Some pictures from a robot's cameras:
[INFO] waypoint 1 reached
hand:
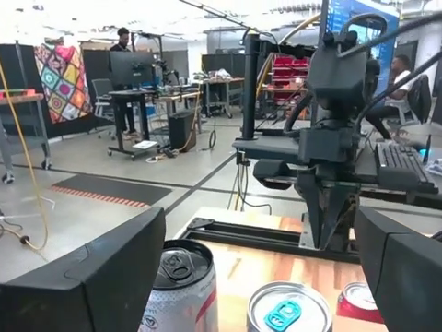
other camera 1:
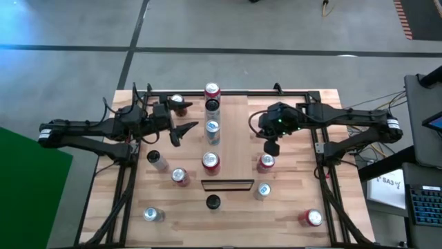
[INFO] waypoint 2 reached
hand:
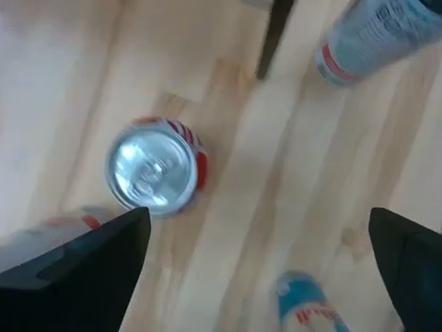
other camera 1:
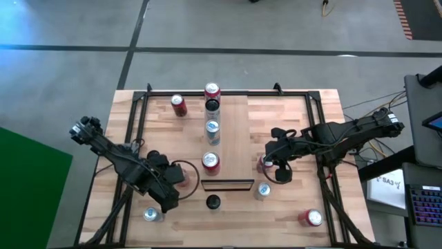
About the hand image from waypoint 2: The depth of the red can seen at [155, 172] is 0.168 m.
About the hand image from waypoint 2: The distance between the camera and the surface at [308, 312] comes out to 0.231 m.
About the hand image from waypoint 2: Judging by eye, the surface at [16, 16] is 0.289 m from the camera.
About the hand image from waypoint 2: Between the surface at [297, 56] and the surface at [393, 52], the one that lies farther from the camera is the surface at [297, 56].
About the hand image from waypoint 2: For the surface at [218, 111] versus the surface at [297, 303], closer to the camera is the surface at [297, 303].
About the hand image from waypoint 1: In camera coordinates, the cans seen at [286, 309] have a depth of 0.182 m.
